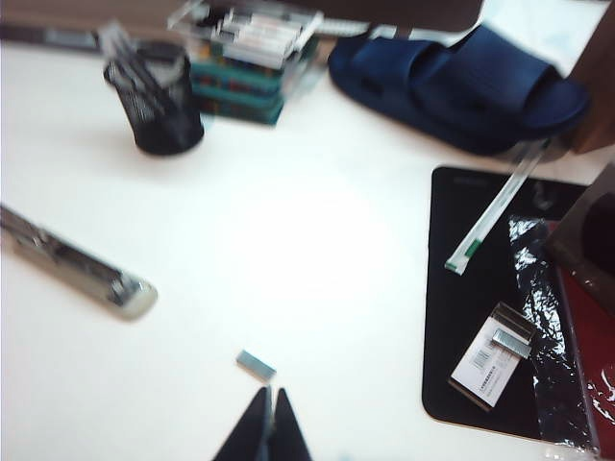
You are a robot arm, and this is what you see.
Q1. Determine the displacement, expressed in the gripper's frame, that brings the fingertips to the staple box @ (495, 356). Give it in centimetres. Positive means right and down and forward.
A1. (16, 20, 19)

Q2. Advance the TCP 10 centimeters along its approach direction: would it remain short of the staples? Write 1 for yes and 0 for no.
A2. 1

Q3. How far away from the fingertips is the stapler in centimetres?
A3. 37

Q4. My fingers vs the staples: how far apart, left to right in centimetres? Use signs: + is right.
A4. -4

